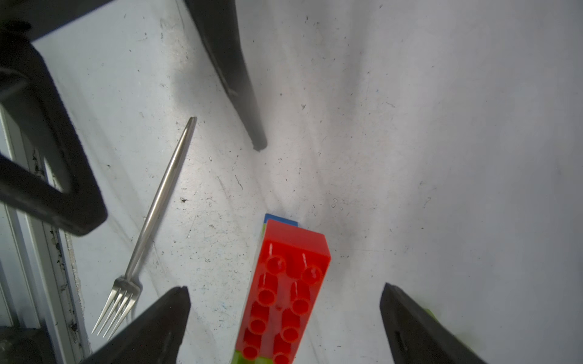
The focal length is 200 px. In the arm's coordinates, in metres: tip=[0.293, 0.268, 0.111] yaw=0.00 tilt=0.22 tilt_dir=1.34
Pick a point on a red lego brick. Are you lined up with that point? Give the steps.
Red lego brick: at (294, 254)
Going straight down, the gripper lands at: (284, 290)
Offset right in the picture ≈ 0.005 m
Offset up in the picture ≈ 0.018 m
Picture right, in the arm's axes = (cos(yaw), sin(yaw)) = (cos(0.00), sin(0.00)) = (1.000, 0.000)
Picture up, in the arm's axes = (-sin(yaw), cos(yaw)) = (0.000, 1.000)
Move = offset right * picture right + offset up * picture up = 0.005 * (1.000, 0.000) + 0.018 * (0.000, 1.000) = (0.005, 0.018) m
Target = tip + move = (0.293, 0.268) + (0.005, 0.018) = (0.298, 0.286) m
Length of the move = sqrt(0.005^2 + 0.018^2) = 0.019 m
Lined up (within 0.02 m)? 0.019 < 0.02, so yes
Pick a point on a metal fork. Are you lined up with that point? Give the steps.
Metal fork: at (126, 291)
Going straight down, the gripper lands at: (284, 290)
Offset right in the picture ≈ -0.156 m
Offset up in the picture ≈ -0.080 m
Picture right, in the arm's axes = (cos(yaw), sin(yaw)) = (cos(0.00), sin(0.00)) = (1.000, 0.000)
Picture up, in the arm's axes = (-sin(yaw), cos(yaw)) = (0.000, 1.000)
Move = offset right * picture right + offset up * picture up = -0.156 * (1.000, 0.000) + (-0.080) * (0.000, 1.000) = (-0.156, -0.080) m
Target = tip + move = (0.293, 0.268) + (-0.156, -0.080) = (0.137, 0.188) m
Length of the move = sqrt((-0.156)^2 + (-0.080)^2) = 0.175 m
Lined up (within 0.02 m)? 0.175 >= 0.02, so no
